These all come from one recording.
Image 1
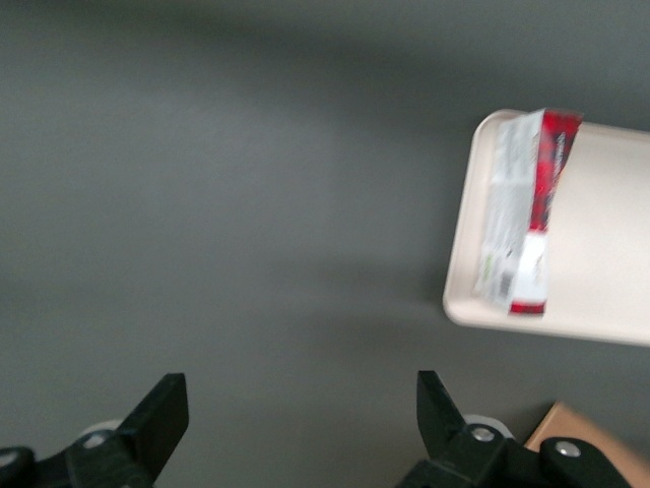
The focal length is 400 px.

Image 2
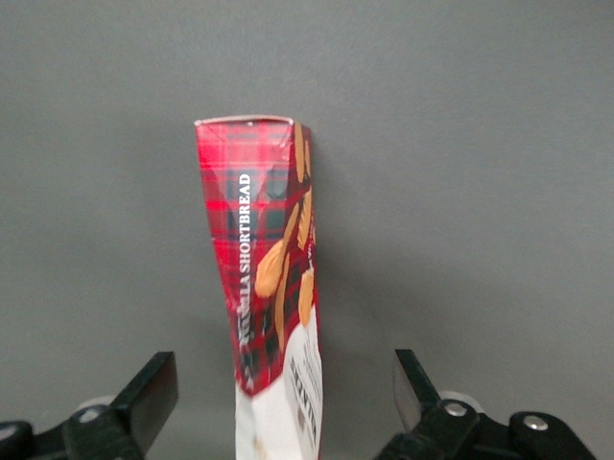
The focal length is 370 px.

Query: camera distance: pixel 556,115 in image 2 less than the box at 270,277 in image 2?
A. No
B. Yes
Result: A
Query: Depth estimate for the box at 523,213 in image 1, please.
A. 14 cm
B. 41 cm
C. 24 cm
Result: B
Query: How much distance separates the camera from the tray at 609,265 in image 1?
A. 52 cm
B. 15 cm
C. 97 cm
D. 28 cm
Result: A
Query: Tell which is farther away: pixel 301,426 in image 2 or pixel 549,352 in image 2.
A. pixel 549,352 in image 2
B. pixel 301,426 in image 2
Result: A
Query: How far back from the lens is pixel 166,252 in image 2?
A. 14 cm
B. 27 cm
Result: B
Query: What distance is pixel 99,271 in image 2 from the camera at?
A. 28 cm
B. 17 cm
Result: A
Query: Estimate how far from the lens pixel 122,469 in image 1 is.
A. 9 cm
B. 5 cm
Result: A
